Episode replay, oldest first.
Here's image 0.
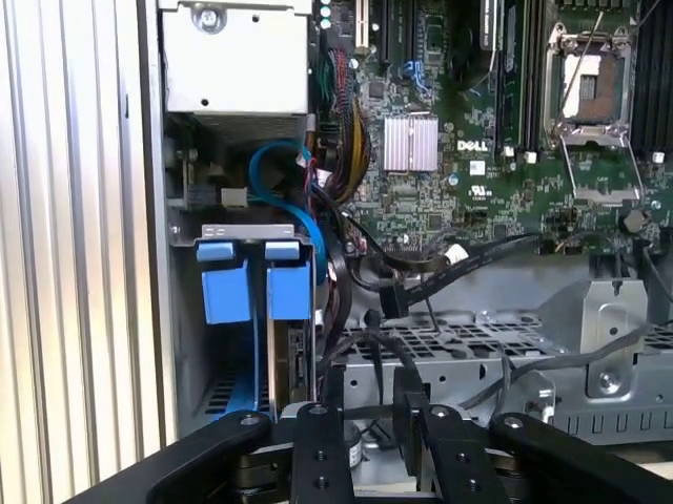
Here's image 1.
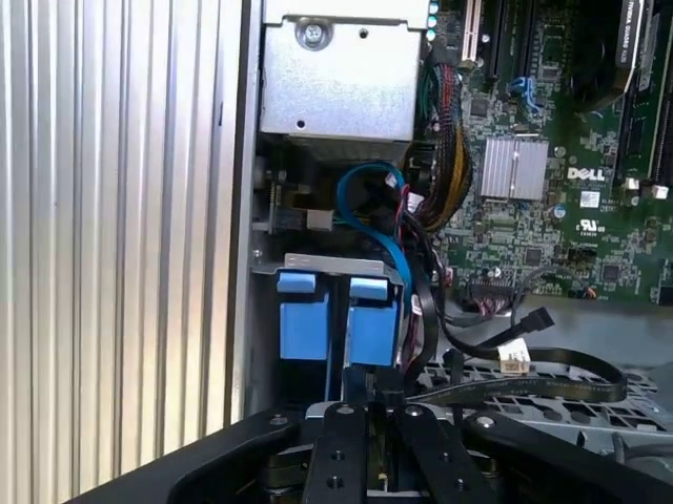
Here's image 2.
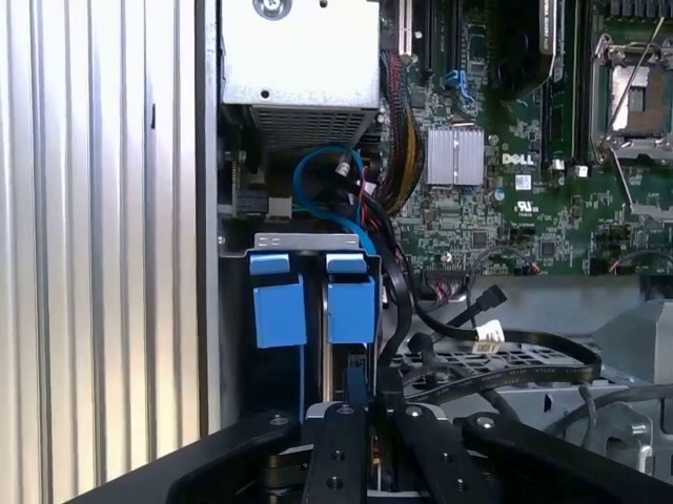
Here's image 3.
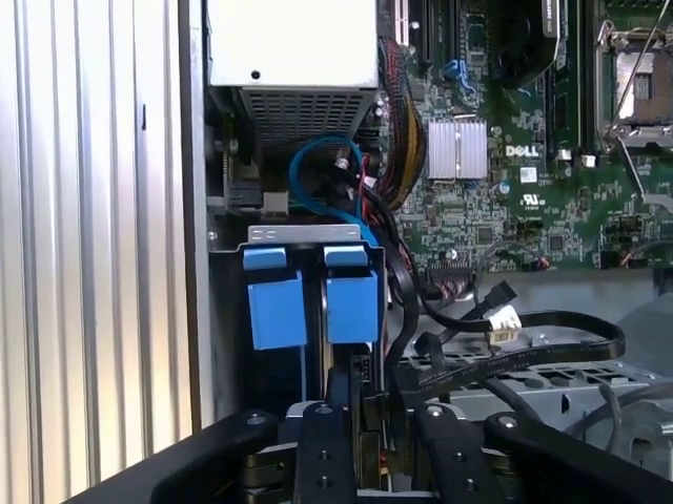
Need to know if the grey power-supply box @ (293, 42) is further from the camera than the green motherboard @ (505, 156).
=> no
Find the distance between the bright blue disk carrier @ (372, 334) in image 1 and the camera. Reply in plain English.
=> The bright blue disk carrier @ (372, 334) in image 1 appears at a camera distance of 7.3 inches.
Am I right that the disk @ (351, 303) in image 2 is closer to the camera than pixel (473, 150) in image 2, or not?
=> yes
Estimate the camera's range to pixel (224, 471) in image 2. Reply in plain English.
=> The camera sees pixel (224, 471) in image 2 at a depth of 3.7 inches.
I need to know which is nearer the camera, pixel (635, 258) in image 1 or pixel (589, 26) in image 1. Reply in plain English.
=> Pixel (635, 258) in image 1 and pixel (589, 26) in image 1 differ in depth, and the closer of them is pixel (589, 26) in image 1.
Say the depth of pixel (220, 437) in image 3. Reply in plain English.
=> Seen from the camera, pixel (220, 437) in image 3 lies at a depth of 3.9 inches.
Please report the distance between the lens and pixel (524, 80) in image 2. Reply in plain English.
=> The distance between the lens and pixel (524, 80) in image 2 is 10.5 inches.
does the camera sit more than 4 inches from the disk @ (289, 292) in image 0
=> yes
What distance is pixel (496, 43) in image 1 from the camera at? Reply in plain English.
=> Pixel (496, 43) in image 1 is at a depth of 11.2 inches.
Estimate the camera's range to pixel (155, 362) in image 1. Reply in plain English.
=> Seen from the camera, pixel (155, 362) in image 1 lies at a depth of 14.3 inches.
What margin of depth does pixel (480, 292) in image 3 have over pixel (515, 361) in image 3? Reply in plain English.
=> The difference in camera distance, pixel (480, 292) in image 3 minus pixel (515, 361) in image 3, is 5.2 inches.
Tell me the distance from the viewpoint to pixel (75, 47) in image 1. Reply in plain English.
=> Relative to the camera, pixel (75, 47) in image 1 sits at a depth of 13.3 inches.
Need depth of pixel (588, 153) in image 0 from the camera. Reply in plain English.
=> The camera's distance to pixel (588, 153) in image 0 comes out to 14.0 inches.
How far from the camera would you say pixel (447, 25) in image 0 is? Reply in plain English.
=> The photo places pixel (447, 25) in image 0 at a depth of 12.9 inches.
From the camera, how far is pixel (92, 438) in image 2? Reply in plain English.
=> The camera's distance to pixel (92, 438) in image 2 comes out to 12.6 inches.
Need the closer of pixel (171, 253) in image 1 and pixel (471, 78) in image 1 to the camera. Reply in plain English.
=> Comparing how far pixel (171, 253) in image 1 and pixel (471, 78) in image 1 are from the camera, the nearer is pixel (471, 78) in image 1.
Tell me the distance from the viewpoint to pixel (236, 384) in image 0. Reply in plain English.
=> The scene depth at pixel (236, 384) in image 0 is 11.4 inches.
